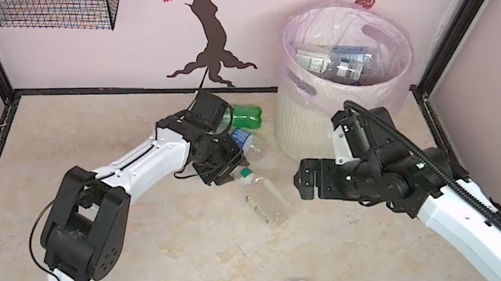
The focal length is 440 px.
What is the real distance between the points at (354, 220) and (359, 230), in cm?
2.3
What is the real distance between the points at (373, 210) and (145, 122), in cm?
60.2
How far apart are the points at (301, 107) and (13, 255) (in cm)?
68.0
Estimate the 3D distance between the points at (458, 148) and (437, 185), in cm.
75.0
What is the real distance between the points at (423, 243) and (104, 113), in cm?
83.4
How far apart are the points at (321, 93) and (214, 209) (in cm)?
35.1
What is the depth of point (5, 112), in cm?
125.1
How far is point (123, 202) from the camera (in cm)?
54.7
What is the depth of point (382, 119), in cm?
59.8
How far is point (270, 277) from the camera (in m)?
0.90
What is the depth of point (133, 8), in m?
1.09
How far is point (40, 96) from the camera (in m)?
1.26
